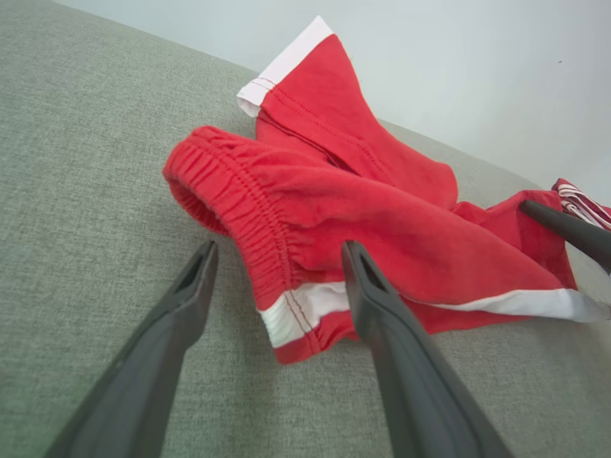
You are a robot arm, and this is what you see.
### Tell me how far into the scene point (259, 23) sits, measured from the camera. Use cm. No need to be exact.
I'd estimate 49cm.

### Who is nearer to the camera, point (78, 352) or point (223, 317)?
Point (78, 352) is in front.

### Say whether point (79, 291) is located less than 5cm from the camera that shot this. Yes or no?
no

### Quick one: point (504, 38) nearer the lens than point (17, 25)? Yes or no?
no

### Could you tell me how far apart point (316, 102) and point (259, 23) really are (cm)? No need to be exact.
It comes to 40cm.

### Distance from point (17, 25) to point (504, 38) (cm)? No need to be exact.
approx 72cm

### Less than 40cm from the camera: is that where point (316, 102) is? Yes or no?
yes

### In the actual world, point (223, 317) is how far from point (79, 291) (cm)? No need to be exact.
approx 6cm

